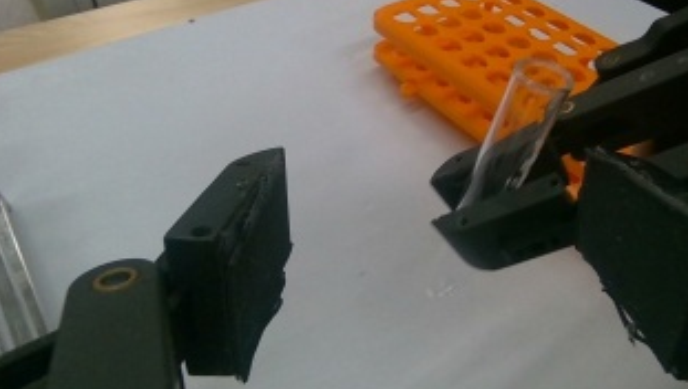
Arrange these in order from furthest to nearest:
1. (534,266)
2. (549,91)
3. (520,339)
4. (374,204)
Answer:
(374,204) > (534,266) > (520,339) > (549,91)

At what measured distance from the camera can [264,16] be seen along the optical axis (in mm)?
418

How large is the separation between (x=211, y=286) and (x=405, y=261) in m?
0.19

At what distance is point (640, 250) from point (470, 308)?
0.17 meters

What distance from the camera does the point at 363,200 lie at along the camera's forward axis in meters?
0.28

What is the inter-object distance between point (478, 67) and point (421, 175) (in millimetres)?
80

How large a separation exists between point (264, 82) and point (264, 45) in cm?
5.1

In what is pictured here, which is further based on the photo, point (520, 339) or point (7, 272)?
point (520, 339)

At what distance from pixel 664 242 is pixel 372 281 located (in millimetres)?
183

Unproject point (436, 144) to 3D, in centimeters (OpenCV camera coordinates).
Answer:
(6.2, -3.3, 31.4)

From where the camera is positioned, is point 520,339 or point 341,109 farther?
point 341,109

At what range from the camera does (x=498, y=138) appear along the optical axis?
12.7 centimetres

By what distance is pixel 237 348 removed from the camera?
79 millimetres

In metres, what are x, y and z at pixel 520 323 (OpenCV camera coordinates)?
(0.087, 0.064, 0.232)

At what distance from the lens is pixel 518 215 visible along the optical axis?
126mm

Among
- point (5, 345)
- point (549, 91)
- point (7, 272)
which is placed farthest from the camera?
point (7, 272)

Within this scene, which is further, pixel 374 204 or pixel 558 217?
pixel 374 204

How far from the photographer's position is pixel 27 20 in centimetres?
164.3

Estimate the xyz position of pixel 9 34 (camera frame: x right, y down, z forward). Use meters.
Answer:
(-0.283, -0.137, 0.426)

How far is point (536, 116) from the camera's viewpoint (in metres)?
0.12

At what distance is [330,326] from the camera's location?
23.2 centimetres

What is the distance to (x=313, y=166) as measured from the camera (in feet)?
0.98

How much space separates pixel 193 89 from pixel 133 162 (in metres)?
0.08
